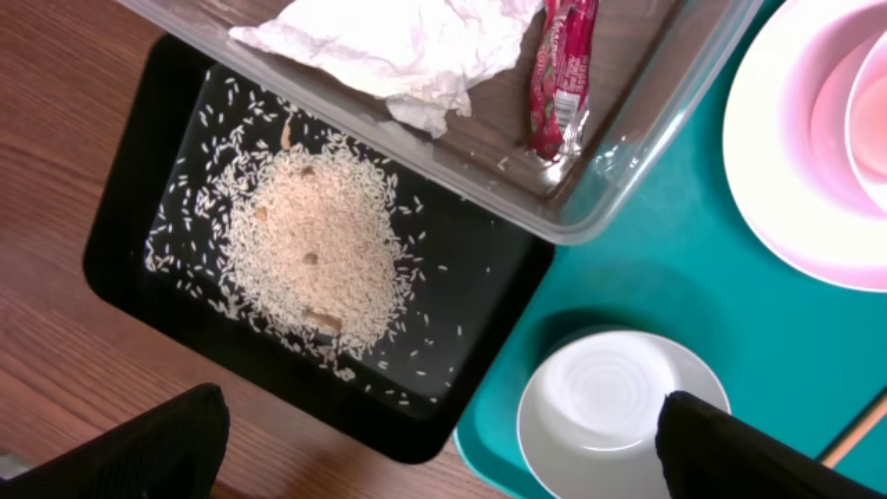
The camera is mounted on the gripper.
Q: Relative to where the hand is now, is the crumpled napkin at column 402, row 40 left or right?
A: left
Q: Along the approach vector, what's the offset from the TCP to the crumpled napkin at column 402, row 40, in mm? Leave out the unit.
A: 194
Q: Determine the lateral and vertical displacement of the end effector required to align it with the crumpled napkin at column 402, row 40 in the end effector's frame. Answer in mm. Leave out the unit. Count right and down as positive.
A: (-24, -65)
